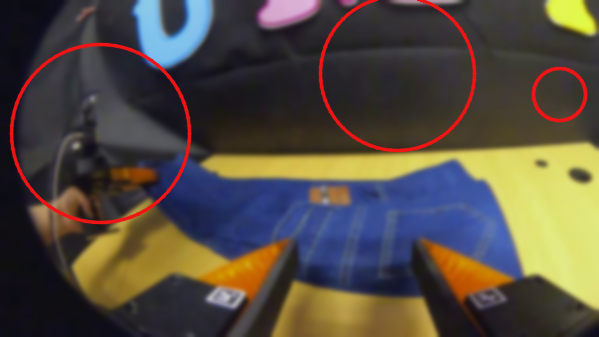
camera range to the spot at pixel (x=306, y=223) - 12.2 inches
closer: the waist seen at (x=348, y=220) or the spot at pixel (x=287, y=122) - The waist seen at (x=348, y=220)
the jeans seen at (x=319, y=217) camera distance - 12.4 inches
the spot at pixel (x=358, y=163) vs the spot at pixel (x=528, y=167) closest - The spot at pixel (x=528, y=167)
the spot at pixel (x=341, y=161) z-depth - 18.8 inches
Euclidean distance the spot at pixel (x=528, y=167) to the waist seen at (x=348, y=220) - 13.3 inches
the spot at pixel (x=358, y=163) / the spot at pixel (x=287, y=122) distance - 7.2 inches
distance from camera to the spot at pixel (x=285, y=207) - 14.1 inches
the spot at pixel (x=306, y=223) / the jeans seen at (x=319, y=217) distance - 0.9 inches
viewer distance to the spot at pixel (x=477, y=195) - 9.0 inches
